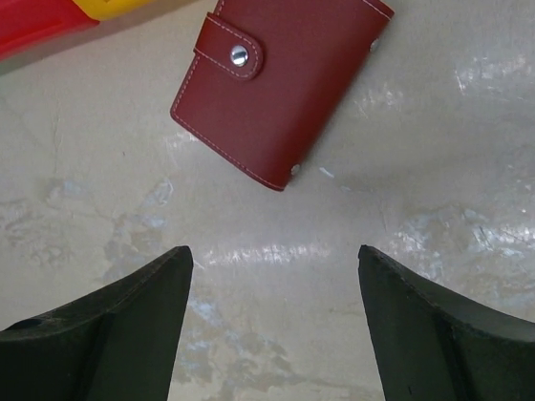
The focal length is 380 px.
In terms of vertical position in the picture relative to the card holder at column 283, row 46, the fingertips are further down.
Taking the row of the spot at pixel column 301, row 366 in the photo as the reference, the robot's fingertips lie above it.
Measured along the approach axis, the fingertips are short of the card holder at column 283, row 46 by 9.2 centimeters.
